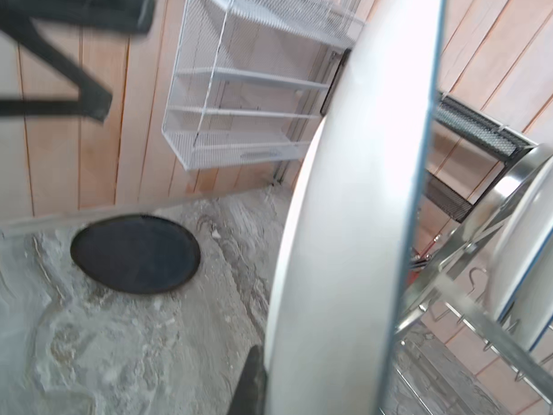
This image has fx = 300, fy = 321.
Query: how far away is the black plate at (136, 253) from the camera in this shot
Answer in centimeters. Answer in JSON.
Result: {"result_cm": 51.8}
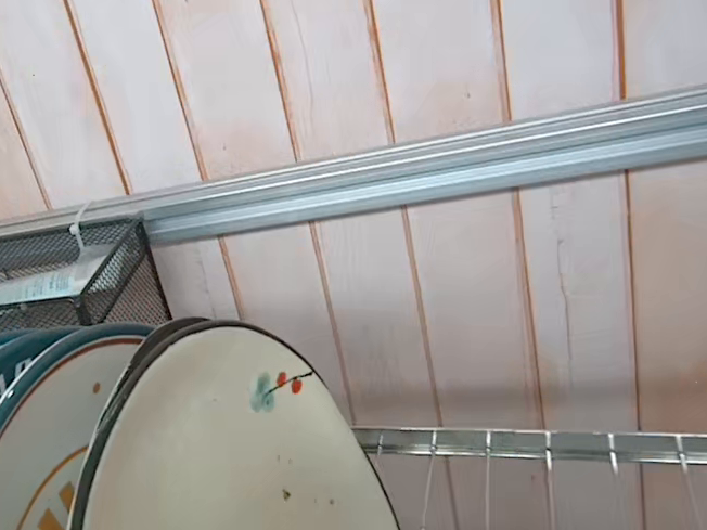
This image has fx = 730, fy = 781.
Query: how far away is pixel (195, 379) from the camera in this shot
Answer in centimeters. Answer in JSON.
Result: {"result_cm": 24.4}
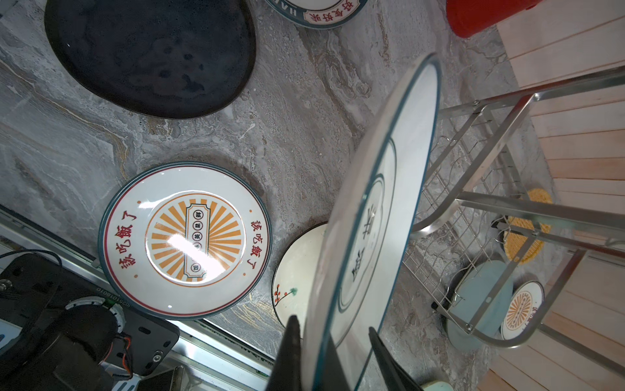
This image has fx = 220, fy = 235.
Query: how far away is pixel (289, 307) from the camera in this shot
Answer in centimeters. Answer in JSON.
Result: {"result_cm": 35.9}
